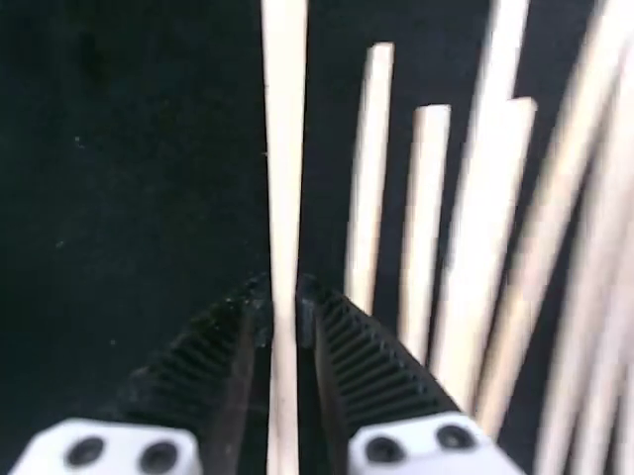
Operator: Say the depth of the surface at (366, 244). In meters, please.
Robot: 0.119 metres or so.
Operator: Say the depth of the surface at (70, 156). In meters, please.
Robot: 0.115 metres or so.
Operator: Say the depth of the surface at (395, 317). In meters, please.
Robot: 0.125 metres or so.
Operator: Say the depth of the surface at (355, 23). In meters, please.
Robot: 0.104 metres or so.
Operator: Say the depth of the surface at (264, 247). In meters, please.
Robot: 0.120 metres or so.
Operator: Say the depth of the surface at (107, 37). In meters, please.
Robot: 0.106 metres or so.
Operator: Can you tell how far the surface at (376, 107) is from the camera? In meters, please.
Robot: Close to 0.109 metres.
